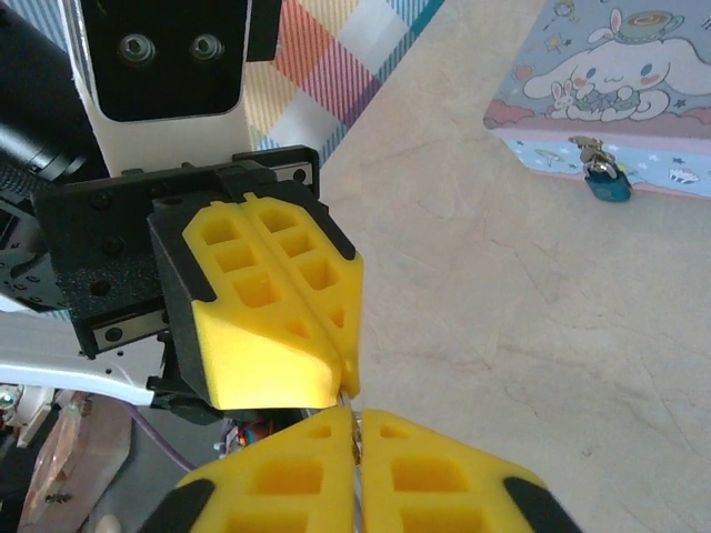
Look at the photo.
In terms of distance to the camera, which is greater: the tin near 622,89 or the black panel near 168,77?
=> tin
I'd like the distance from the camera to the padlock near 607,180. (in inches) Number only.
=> 12.0
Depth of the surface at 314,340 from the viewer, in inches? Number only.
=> 4.1
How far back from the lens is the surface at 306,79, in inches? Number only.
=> 25.6
